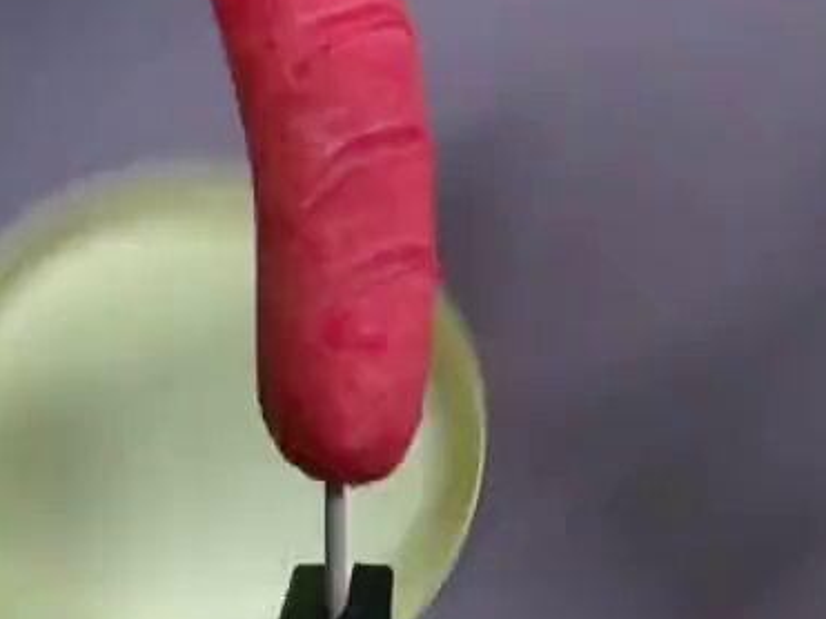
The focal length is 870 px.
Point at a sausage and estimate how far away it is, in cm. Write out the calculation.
Location: (323, 143)
Edge pixels: (248, 144), (427, 117)
Span in the image = √((427 - 248)² + (144 - 117)²) = 181 px
Real span ≈ 2.5 cm
Depth = focal length × real span / span in the image = 870 × 2.5 / 181 = 12.0 cm
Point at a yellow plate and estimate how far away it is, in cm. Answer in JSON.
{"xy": [54, 433], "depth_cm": 27.9}
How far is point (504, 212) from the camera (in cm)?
29.8
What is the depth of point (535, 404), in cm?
31.7
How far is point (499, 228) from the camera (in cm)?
29.9
